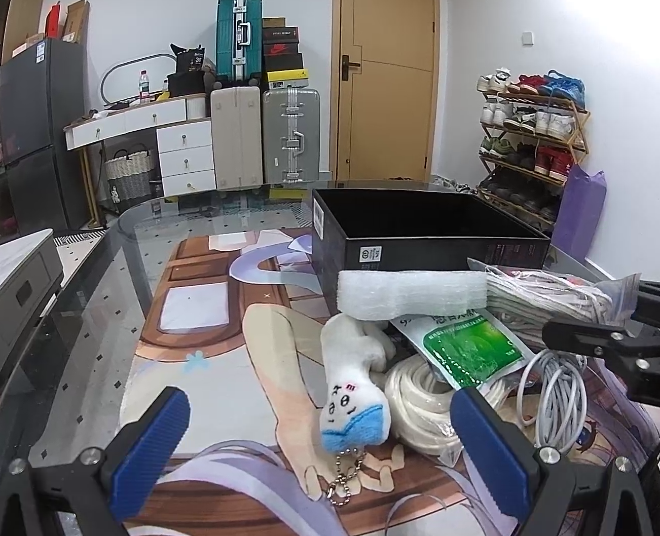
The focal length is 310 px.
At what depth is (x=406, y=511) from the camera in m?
0.103

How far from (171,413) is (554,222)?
1.699m

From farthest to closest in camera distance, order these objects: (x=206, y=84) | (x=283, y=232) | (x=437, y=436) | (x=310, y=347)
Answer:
(x=206, y=84)
(x=283, y=232)
(x=310, y=347)
(x=437, y=436)

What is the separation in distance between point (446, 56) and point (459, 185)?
120.7cm

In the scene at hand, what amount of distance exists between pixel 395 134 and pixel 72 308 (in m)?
2.599

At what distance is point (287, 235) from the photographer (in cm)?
36.6

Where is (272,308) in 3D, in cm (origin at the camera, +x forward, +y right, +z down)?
(23.6, -4.4, 3.1)

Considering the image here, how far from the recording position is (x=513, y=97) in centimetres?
133.2

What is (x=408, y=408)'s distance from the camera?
0.453 ft

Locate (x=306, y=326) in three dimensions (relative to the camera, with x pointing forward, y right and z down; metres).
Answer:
(0.219, -0.017, 0.042)

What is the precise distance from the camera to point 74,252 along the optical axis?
1.351 m

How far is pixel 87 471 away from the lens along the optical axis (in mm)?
44

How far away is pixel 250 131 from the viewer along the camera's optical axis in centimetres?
170.7

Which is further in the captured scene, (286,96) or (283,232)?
(286,96)

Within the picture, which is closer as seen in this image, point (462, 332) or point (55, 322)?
point (462, 332)

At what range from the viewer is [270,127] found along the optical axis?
67.66 inches

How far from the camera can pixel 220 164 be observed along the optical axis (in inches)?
69.33

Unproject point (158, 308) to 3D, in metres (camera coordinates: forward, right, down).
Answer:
(0.228, -0.141, 0.031)

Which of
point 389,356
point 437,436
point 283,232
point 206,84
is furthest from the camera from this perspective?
point 206,84

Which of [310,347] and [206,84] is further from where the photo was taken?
[206,84]

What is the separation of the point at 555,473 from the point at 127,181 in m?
2.200

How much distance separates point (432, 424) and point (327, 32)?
2550 mm

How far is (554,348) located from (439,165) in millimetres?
2718
